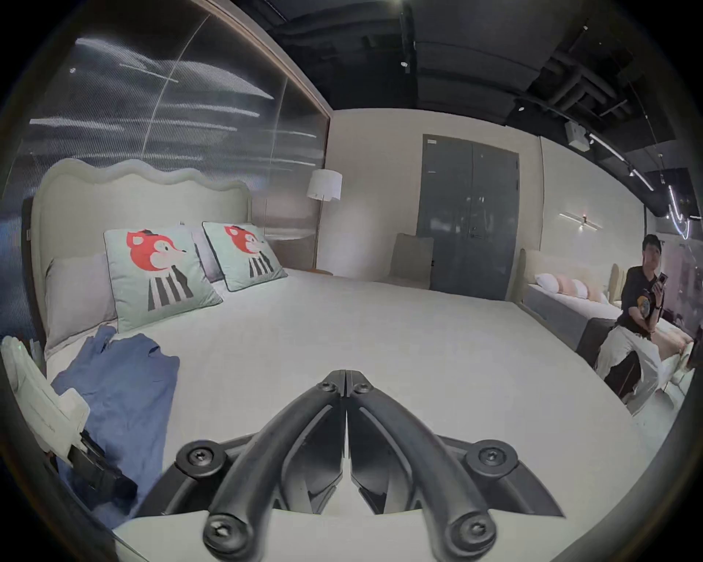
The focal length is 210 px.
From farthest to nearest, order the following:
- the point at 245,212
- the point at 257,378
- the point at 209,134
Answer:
the point at 245,212 → the point at 209,134 → the point at 257,378

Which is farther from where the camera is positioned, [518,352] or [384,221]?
[384,221]

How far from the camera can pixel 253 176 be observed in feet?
4.897

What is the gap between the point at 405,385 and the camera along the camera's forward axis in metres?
0.388

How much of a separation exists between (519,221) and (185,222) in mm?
3540

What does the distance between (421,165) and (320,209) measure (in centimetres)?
153.7

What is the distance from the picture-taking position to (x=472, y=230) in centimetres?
241.5

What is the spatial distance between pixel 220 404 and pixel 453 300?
1.089 metres

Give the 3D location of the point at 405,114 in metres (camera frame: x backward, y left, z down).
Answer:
(-2.274, -0.768, -2.389)

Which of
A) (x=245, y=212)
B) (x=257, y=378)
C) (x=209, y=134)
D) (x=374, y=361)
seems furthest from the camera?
(x=245, y=212)

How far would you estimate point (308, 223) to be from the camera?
8.520 ft

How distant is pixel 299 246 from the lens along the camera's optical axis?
2.460 meters

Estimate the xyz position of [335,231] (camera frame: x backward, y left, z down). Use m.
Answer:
(-2.891, 0.228, -0.727)

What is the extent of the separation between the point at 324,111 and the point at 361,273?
2.471 meters

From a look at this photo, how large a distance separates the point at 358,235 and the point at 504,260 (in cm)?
209.7

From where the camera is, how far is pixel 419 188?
2.486m

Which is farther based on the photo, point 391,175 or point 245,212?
point 391,175

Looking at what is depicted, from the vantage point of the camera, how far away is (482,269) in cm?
247.9

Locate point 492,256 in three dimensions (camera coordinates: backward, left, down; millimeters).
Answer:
(-2402, -1918, -353)

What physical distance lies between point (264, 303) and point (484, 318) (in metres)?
0.931

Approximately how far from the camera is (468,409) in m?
0.310

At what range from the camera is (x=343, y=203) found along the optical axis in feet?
9.134

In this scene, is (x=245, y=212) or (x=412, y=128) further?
(x=412, y=128)
